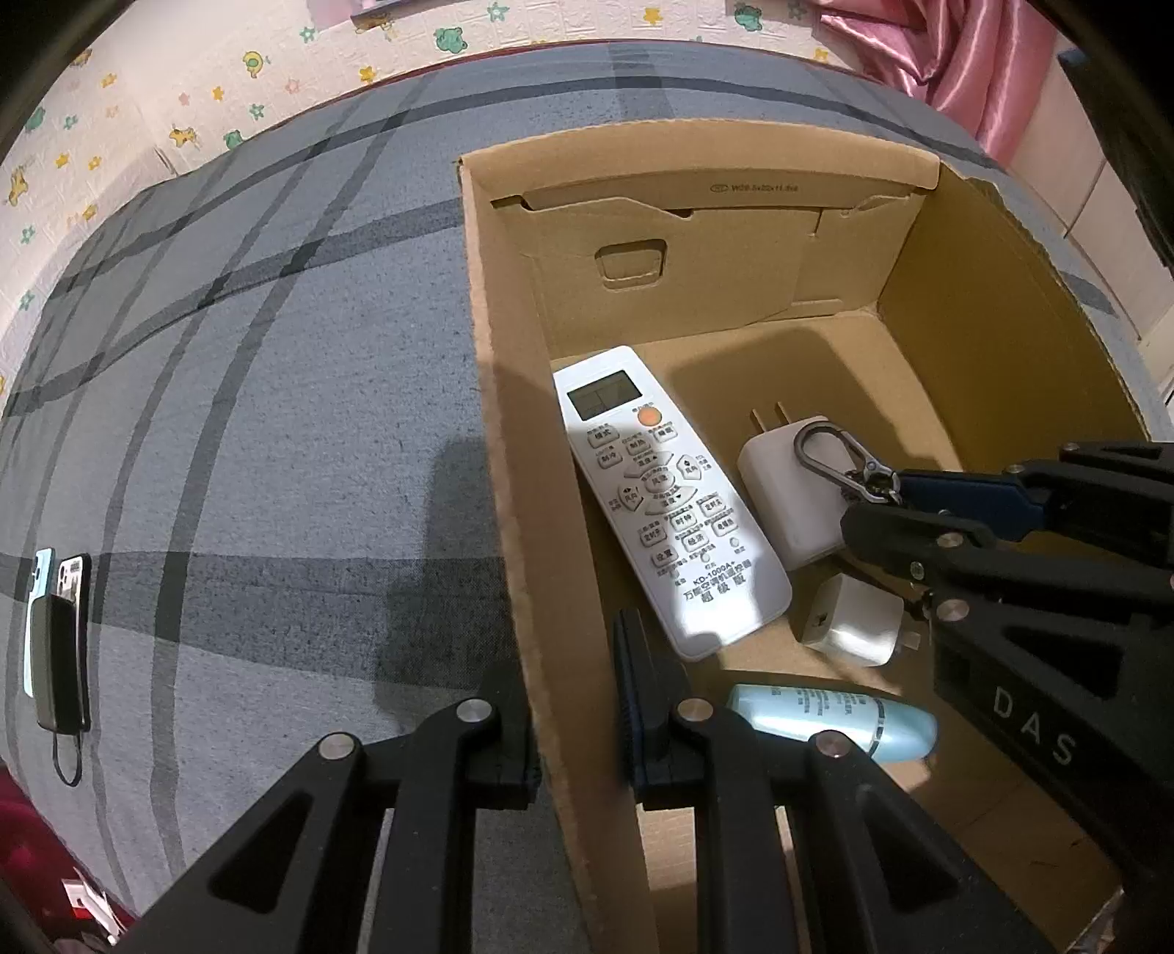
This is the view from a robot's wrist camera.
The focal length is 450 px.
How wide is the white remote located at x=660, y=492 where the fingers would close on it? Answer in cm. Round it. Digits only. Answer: 5
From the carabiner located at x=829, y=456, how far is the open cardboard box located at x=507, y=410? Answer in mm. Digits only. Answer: 132
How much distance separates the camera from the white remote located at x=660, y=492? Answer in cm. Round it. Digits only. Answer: 16
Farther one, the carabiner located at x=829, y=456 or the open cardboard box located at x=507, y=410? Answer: carabiner
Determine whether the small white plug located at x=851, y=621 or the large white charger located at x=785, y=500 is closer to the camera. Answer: small white plug
